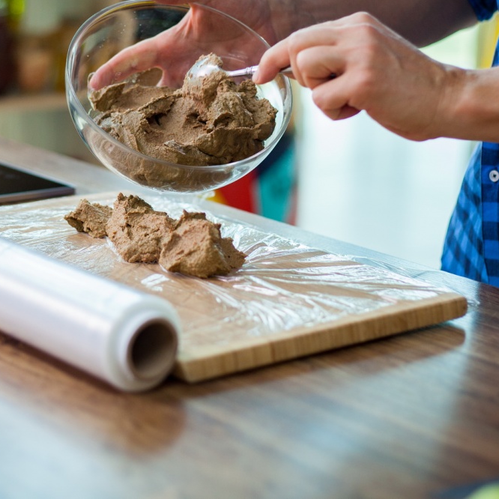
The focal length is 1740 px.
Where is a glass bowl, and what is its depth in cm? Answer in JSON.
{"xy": [174, 67], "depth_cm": 146.6}
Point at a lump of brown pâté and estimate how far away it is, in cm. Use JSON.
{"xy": [186, 116], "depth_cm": 138.4}
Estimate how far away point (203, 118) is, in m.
1.375
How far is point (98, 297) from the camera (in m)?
1.143
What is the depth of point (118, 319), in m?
1.124
